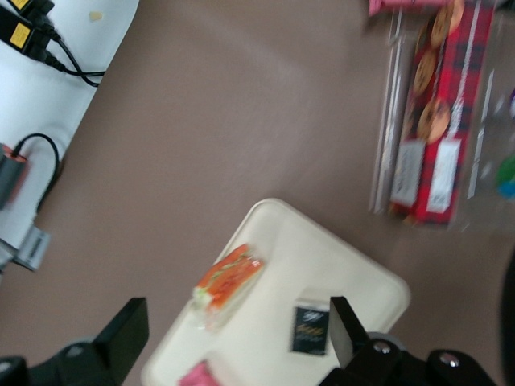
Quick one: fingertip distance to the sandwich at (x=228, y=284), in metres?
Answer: 0.253 metres
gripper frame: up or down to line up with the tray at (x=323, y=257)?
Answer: down
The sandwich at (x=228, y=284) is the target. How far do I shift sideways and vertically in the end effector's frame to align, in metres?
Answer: 0.034 metres to the left, 0.094 metres down
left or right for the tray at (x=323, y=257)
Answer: right
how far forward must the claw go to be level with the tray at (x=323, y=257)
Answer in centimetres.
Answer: 29.5 centimetres
